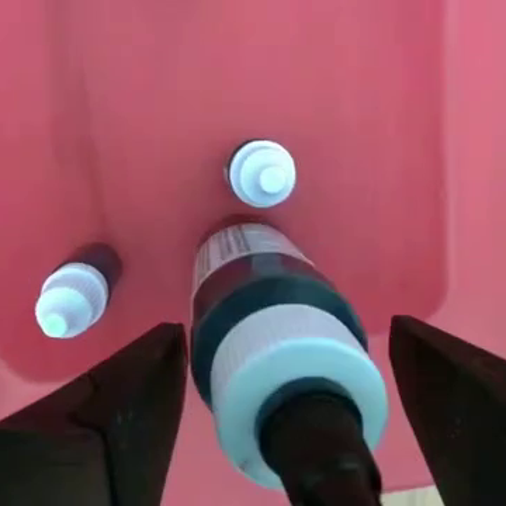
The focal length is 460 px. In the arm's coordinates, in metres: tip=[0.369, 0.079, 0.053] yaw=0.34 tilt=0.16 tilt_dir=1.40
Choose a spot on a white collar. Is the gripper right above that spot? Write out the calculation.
White collar: pixel (279, 338)
Spot straight below the gripper: (290, 331)
Error right in the picture ~ -0.008 m
Error up in the picture ~ 0.011 m
Picture right, in the arm's axes = (cos(yaw), sin(yaw)) = (cos(0.34), sin(0.34)) = (0.943, 0.333)
Picture up, in the arm's axes = (-sin(yaw), cos(yaw)) = (-0.333, 0.943)
Move = error right * picture right + error up * picture up = -0.008 * (0.943, 0.333) + 0.011 * (-0.333, 0.943) = (-0.011, 0.008) m
Target = tip + move = (0.369, 0.079) + (-0.011, 0.008) = (0.358, 0.087) m
Distance to move = sqrt((-0.011)**2 + 0.008**2) = 0.014 m
Lined up (within 0.02 m)? 0.014 < 0.02, so yes
